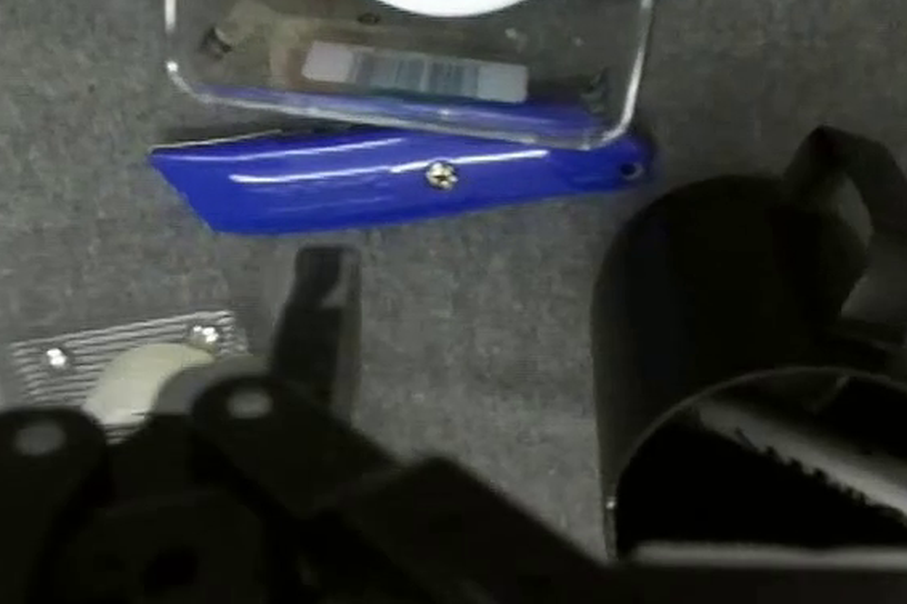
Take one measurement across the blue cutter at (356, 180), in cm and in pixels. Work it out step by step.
Actual size ≈ 13.8 cm
Opposite edges: (175, 190), (652, 164)
Size in the image = √((652 - 175)² + (190 - 164)²) = 478 px
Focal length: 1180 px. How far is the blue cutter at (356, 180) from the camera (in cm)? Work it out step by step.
Depth = focal length × actual size / size in the image = 1180 × 13.8 / 478 = 34.1 cm
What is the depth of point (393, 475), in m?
0.096
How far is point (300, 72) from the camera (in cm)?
26.8
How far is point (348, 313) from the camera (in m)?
0.138
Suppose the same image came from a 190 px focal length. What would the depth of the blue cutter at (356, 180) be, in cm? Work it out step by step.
Depth = focal length × actual size / size in the image = 190 × 13.8 / 478 = 5.5 cm
